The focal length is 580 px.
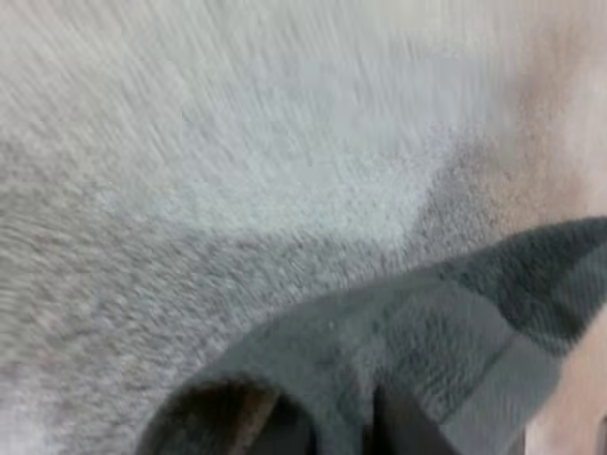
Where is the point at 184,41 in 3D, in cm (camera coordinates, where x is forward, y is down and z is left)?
(15.1, -5.1, 3.4)

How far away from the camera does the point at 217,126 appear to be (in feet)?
0.534

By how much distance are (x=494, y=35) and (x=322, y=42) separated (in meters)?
0.123

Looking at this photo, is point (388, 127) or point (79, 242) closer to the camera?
point (79, 242)

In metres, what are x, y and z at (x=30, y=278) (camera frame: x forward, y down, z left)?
(0.131, 0.009, 0.064)

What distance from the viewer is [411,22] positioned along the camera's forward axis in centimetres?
22.4

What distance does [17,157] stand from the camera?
125 millimetres

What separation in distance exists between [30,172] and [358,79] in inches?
4.62

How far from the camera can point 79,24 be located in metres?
0.131

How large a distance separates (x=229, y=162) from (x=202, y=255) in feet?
0.092

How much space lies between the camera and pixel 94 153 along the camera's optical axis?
0.137 m

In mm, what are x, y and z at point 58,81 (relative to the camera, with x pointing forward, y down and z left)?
(129, -35, 57)

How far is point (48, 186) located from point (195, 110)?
0.044m

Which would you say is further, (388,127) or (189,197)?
(388,127)

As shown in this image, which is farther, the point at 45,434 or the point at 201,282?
the point at 201,282

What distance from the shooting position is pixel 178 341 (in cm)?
16.4

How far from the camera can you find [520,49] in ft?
0.974

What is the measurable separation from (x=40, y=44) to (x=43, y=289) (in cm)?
5.4

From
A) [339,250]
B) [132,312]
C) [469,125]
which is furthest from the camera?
[469,125]

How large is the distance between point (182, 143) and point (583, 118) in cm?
31.2

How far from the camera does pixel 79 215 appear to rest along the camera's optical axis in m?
0.137

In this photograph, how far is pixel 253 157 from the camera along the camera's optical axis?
0.174 meters

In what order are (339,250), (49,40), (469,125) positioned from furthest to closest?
(469,125) > (339,250) > (49,40)
